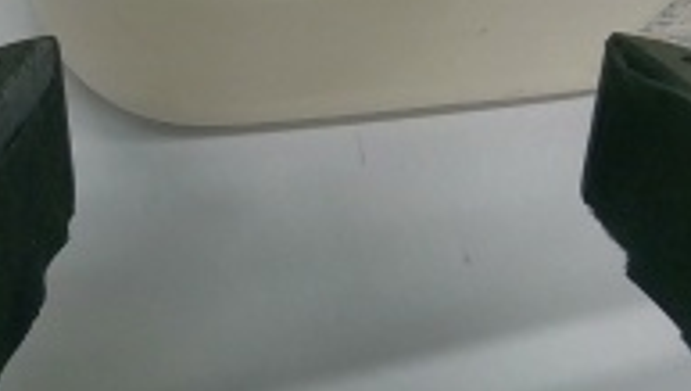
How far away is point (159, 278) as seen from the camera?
0.487 feet

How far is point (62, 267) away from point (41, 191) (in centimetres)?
5.6

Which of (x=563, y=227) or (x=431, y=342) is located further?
(x=563, y=227)

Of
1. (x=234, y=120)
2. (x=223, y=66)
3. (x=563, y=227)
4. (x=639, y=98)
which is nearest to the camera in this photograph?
(x=639, y=98)

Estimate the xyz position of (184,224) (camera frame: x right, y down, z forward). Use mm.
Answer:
(-32, 6, 155)

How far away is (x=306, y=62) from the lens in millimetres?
138

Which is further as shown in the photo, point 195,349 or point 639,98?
point 195,349

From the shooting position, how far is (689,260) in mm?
93

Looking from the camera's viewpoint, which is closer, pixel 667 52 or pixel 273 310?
pixel 667 52

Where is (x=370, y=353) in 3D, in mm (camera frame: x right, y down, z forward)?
(4, 30, 157)

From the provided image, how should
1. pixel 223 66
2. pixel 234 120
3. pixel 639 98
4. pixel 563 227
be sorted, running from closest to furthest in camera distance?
pixel 639 98, pixel 223 66, pixel 234 120, pixel 563 227

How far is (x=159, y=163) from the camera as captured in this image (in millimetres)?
158

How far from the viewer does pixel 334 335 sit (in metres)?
0.155

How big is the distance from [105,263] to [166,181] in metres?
0.021

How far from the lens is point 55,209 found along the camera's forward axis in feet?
0.317

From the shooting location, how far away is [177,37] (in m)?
0.124

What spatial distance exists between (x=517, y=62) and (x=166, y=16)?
0.247 feet

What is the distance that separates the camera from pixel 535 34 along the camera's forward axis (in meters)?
0.148

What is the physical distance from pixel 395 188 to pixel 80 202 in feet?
0.221

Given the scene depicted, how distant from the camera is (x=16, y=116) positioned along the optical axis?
0.085m

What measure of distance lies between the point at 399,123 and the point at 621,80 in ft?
0.275

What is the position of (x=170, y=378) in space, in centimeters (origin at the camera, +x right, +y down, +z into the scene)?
(-3.2, 3.3, 14.2)
